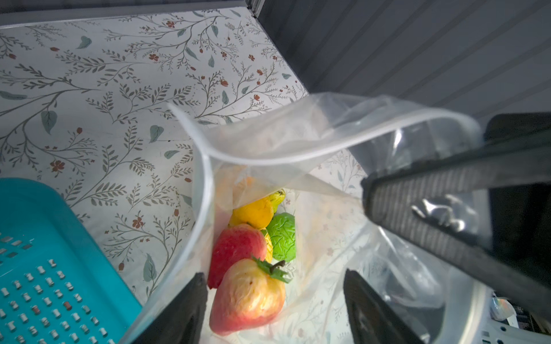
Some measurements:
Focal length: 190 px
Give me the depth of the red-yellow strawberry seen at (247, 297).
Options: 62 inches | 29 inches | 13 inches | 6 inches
6 inches
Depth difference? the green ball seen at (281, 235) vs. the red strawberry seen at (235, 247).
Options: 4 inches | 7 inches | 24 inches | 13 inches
4 inches
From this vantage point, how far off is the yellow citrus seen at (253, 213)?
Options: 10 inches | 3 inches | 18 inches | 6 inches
10 inches
